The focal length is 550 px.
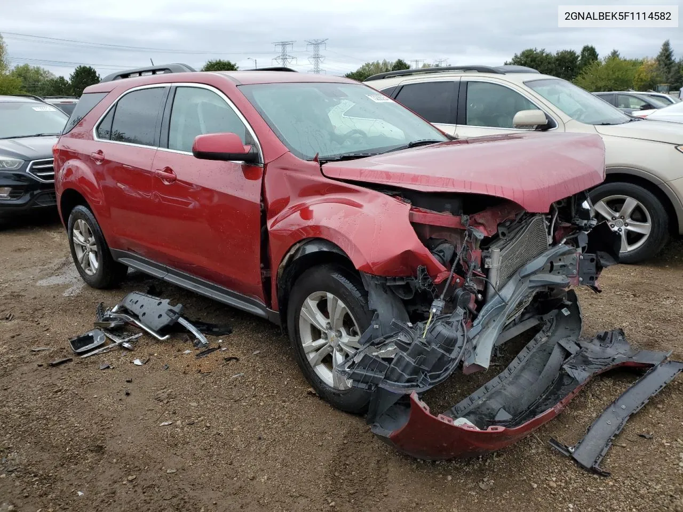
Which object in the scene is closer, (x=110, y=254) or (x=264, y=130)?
(x=264, y=130)

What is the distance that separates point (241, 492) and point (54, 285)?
400cm

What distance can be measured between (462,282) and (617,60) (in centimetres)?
5916

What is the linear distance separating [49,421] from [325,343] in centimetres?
165

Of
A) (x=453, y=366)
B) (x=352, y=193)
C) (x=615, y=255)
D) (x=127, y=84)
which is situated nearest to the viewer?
(x=453, y=366)

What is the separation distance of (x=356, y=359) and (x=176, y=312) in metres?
2.10

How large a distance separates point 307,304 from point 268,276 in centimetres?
44

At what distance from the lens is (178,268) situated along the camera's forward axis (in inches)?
163

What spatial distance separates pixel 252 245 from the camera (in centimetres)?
338

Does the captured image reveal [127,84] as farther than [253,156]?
Yes

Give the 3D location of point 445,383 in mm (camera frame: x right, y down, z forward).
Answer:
(627, 769, 3301)

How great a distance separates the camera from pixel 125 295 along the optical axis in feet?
17.0

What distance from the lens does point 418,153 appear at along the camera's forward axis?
2.96 meters

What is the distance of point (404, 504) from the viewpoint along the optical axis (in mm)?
2398

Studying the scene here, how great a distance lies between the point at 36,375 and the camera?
3.68 metres

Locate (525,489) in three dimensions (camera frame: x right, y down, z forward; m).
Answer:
(0.82, 1.04, 2.45)

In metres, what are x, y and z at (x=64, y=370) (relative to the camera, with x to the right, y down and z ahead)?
(-1.88, 0.78, 3.73)

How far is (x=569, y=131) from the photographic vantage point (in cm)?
565

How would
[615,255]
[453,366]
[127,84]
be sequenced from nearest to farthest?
[453,366] < [615,255] < [127,84]

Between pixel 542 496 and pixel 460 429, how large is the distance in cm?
56

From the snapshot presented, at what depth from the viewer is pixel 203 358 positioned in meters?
3.81

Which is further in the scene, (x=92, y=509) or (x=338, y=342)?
(x=338, y=342)

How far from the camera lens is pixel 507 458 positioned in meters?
2.65
